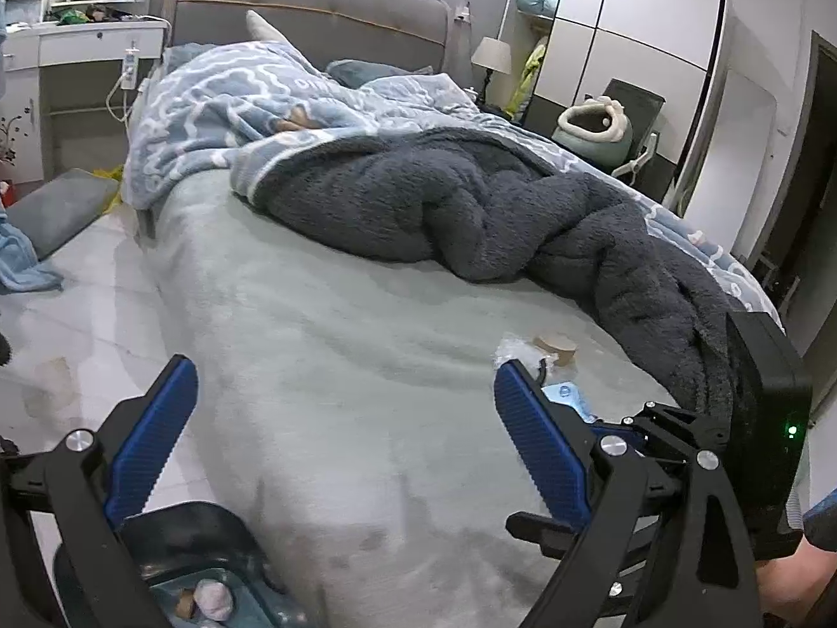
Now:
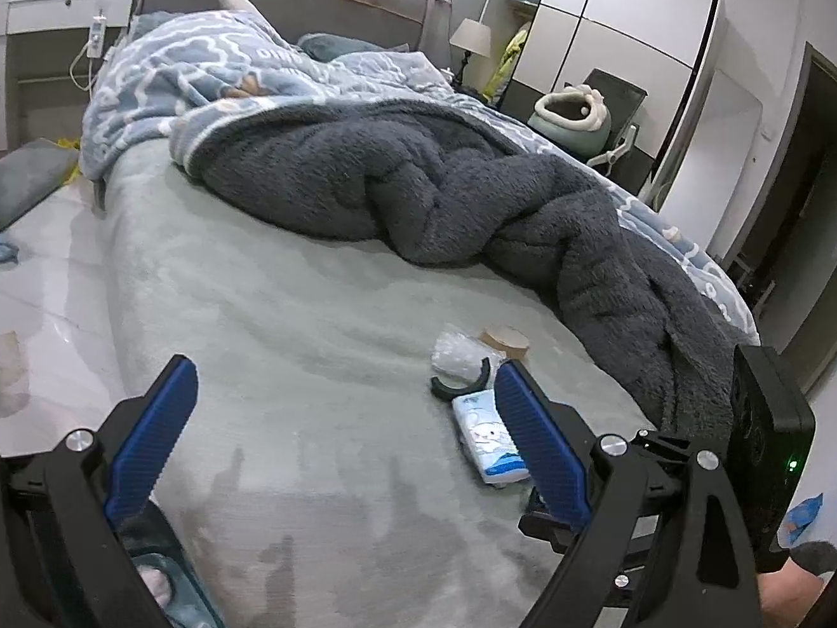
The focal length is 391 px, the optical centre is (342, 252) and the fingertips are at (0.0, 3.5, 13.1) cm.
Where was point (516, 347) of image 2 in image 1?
[565, 350]
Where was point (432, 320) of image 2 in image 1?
[492, 329]
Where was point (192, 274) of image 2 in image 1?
[270, 297]
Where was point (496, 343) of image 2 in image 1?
[548, 347]
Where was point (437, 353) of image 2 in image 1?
[499, 357]
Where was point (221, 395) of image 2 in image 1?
[313, 404]
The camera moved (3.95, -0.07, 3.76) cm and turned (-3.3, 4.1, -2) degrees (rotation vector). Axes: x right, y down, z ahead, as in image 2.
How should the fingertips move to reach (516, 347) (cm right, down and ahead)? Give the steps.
Match in image 1: (565, 350)
Lens distortion: too large to triangulate
Depth: about 32.8 cm
Right of the camera: about 16.0 cm
Down from the camera: about 8.7 cm
From the fingertips = (right, down, depth) - fingertips = (16.0, 8.7, 32.8) - (0.0, 3.5, 13.1) = (16.0, 5.2, 19.7) cm
Would the fingertips close on that exact spot? no
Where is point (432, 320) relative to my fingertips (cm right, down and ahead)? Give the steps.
Match in image 1: (492, 329)
Lens distortion: too large to triangulate
Depth: about 36.6 cm
Right of the camera: about 8.7 cm
Down from the camera: about 6.6 cm
From the fingertips = (right, down, depth) - fingertips = (8.7, 6.6, 36.6) - (0.0, 3.5, 13.1) = (8.7, 3.1, 23.5) cm
Would the fingertips close on that exact spot? no
